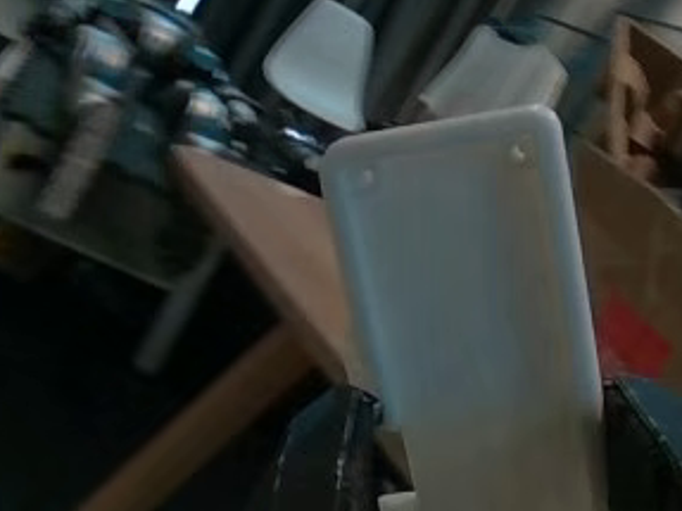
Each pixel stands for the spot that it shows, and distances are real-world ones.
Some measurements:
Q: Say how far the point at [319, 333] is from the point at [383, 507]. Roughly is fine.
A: That's roughly 50 cm.
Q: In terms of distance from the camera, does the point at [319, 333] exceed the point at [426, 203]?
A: Yes.
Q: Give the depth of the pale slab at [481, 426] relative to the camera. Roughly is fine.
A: Close to 11 cm.
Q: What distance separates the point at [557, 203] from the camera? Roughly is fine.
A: Around 10 cm.
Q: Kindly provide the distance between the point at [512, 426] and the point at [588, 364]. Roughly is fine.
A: I get 1 cm.
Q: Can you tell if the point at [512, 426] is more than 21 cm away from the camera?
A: No.
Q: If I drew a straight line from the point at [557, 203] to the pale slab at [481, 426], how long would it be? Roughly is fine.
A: I get 3 cm.
